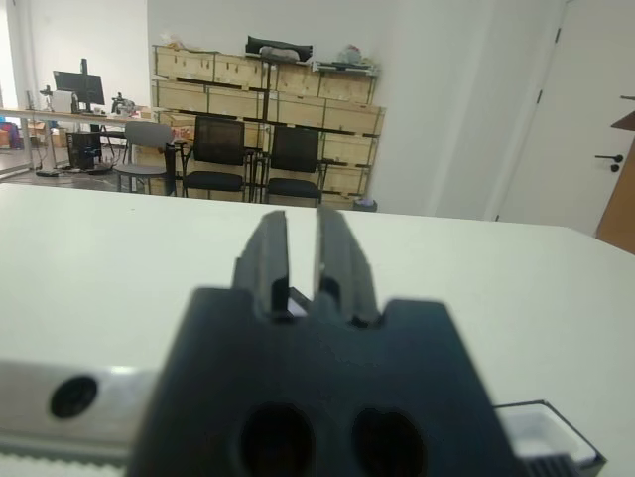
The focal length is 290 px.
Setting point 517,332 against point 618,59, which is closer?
point 517,332

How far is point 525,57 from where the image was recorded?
2.409m

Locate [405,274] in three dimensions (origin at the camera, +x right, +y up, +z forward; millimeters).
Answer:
(148, -49, 412)

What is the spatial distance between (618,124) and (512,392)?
7.908ft

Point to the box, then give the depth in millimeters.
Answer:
(551, 437), 173 millimeters

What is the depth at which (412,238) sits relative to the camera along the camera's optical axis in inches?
21.95

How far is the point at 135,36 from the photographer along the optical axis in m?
3.361

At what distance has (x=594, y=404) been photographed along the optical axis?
23.2cm

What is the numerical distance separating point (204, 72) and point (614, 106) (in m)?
3.030

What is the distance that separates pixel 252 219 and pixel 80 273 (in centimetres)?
28.6

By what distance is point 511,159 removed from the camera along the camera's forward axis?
8.877ft

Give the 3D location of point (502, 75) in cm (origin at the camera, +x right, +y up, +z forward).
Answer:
(172.4, 140.4, 246.5)

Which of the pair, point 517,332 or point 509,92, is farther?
point 509,92

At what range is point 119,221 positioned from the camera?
0.470 metres

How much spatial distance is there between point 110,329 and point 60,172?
3.885 m

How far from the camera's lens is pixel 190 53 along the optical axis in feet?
8.128

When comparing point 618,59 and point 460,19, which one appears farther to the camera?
point 460,19

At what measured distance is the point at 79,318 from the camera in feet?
0.855
